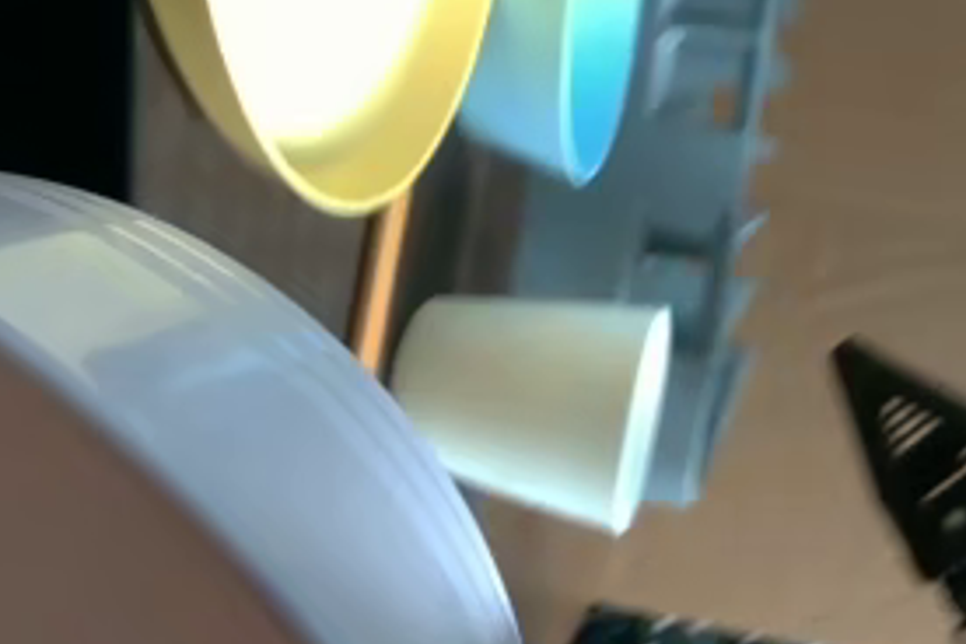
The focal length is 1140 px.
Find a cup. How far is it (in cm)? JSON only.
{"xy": [533, 376], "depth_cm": 36.1}
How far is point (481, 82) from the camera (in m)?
0.36
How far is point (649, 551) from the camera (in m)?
1.06
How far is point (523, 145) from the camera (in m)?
0.38
